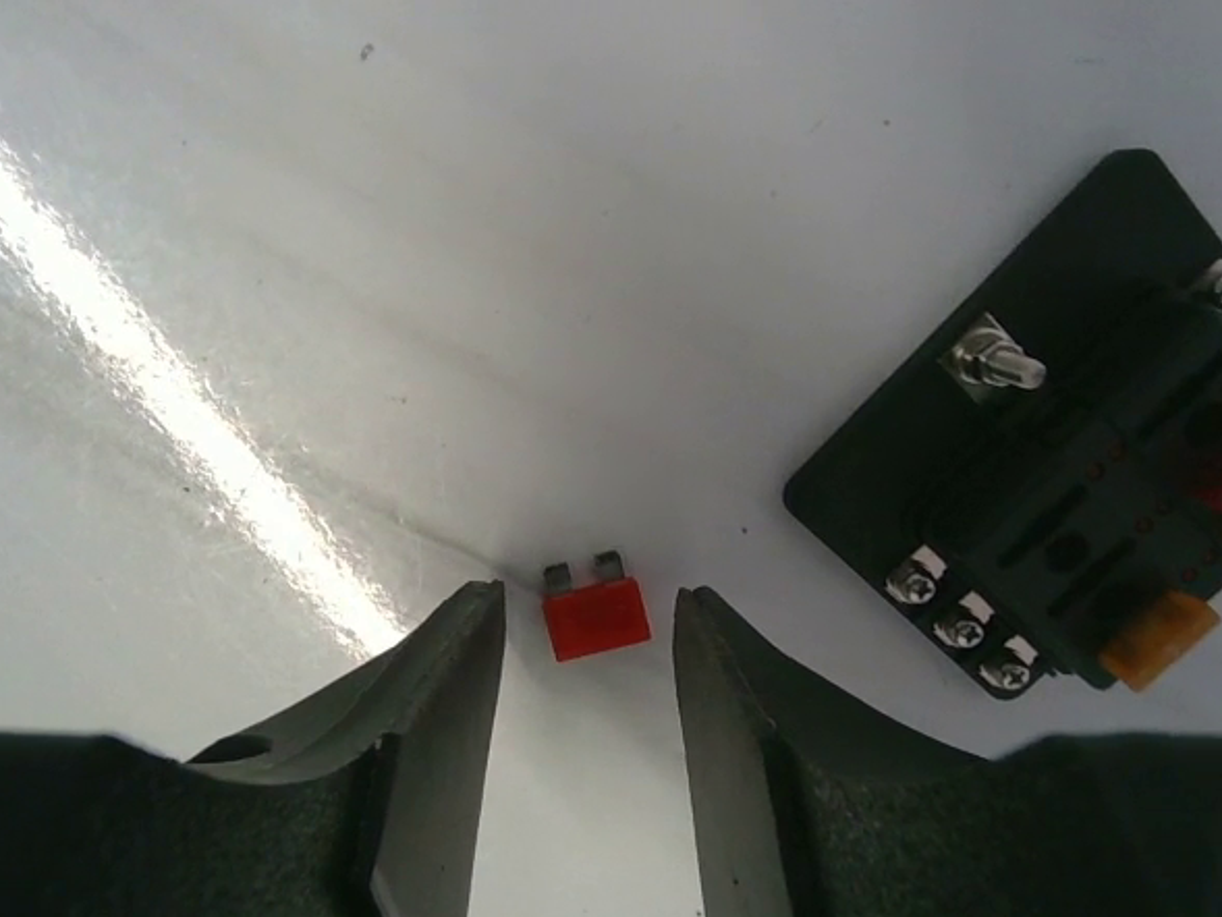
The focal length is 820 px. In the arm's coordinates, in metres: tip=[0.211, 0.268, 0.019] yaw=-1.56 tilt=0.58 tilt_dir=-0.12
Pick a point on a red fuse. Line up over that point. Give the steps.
Red fuse: at (600, 617)
Where the gripper would land: (571, 594)
Gap right in the picture ≈ 0.005 m
Gap up in the picture ≈ -0.004 m
Picture right, in the arm's axes = (cos(yaw), sin(yaw)) = (cos(-1.56), sin(-1.56)) = (0.011, -1.000)
Picture up, in the arm's axes = (-sin(yaw), cos(yaw)) = (1.000, 0.011)
Move = gap right × picture right + gap up × picture up = 0.005 × (0.011, -1.000) + (-0.004) × (1.000, 0.011) = (-0.004, -0.005) m
Target = tip + move = (0.211, 0.268) + (-0.004, -0.005) = (0.207, 0.263) m
Length of the move = √((-0.004)² + (-0.005)²) = 0.006 m
Lined up already (within 0.02 m)? 0.006 < 0.02, so yes
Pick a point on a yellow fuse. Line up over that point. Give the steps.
Yellow fuse: at (1171, 627)
Where the gripper would land: (571, 594)
Gap right in the picture ≈ 0.103 m
Gap up in the picture ≈ -0.001 m
Picture right, in the arm's axes = (cos(yaw), sin(yaw)) = (cos(-1.56), sin(-1.56)) = (0.011, -1.000)
Picture up, in the arm's axes = (-sin(yaw), cos(yaw)) = (1.000, 0.011)
Move = gap right × picture right + gap up × picture up = 0.103 × (0.011, -1.000) + (-0.001) × (1.000, 0.011) = (0.000, -0.103) m
Target = tip + move = (0.211, 0.268) + (0.000, -0.103) = (0.211, 0.165) m
Length of the move = √(0.000² + (-0.103)²) = 0.103 m
Lined up already (within 0.02 m)? 0.103 ≥ 0.02, so no
